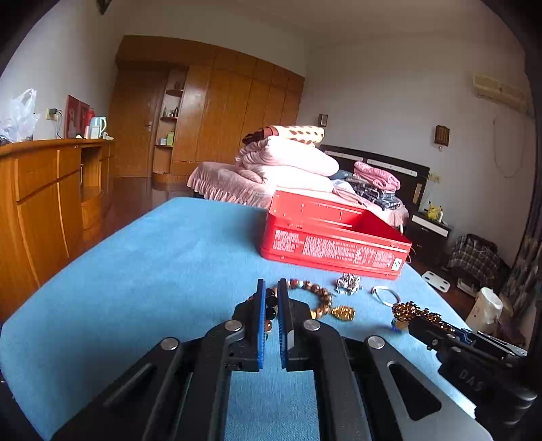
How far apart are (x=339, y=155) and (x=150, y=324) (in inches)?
133.52

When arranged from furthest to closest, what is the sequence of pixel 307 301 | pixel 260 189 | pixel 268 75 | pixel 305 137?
pixel 268 75
pixel 305 137
pixel 260 189
pixel 307 301

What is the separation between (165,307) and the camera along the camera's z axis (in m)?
0.175

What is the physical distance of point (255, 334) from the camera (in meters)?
0.075

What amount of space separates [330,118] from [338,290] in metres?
3.654

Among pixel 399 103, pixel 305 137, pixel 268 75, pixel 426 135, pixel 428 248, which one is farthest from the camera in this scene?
pixel 268 75

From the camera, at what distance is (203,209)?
46.8cm

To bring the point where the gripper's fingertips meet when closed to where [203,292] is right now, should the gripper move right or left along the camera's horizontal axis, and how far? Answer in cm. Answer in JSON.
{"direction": "left", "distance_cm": 7.3}

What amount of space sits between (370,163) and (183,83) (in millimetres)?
3272

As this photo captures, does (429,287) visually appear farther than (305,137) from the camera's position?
No

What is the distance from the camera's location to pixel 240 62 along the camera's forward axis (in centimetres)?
275.0

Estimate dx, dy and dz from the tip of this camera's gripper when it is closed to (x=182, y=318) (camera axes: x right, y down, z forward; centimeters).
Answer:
(-8.1, 4.6, 3.8)

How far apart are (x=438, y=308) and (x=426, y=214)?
216.9 centimetres

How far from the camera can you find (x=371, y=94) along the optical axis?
240.0 centimetres

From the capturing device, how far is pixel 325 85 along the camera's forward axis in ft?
10.161

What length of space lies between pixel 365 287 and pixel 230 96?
371.9 cm

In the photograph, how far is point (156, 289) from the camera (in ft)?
0.634

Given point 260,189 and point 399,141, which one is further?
point 399,141

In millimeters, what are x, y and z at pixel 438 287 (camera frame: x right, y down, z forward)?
(1432, 479, 1295)

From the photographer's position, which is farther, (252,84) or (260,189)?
(252,84)

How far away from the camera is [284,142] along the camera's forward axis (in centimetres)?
120.6

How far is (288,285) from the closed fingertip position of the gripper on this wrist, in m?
0.129

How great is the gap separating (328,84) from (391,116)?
59.52 inches

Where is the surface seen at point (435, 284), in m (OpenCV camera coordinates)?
(1.419, 0.460, 1.329)

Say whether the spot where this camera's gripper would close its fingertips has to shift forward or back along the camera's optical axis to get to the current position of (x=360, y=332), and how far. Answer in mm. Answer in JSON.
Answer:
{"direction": "forward", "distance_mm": 56}

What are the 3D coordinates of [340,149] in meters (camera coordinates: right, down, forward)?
(1.116, -1.299, 3.021)

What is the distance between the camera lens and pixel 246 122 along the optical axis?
3360mm
